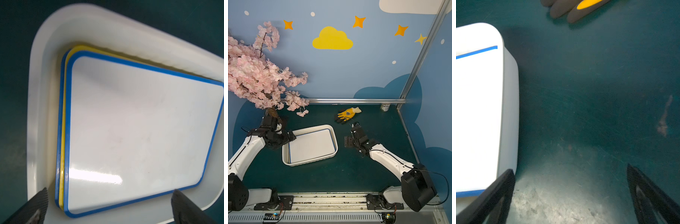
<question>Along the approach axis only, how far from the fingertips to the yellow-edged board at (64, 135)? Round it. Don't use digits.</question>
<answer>seven centimetres</answer>
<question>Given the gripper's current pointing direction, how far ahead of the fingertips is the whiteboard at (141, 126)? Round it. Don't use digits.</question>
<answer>ten centimetres</answer>
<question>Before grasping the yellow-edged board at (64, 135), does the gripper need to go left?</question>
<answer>yes</answer>
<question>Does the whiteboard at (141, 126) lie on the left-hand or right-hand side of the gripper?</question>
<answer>right</answer>
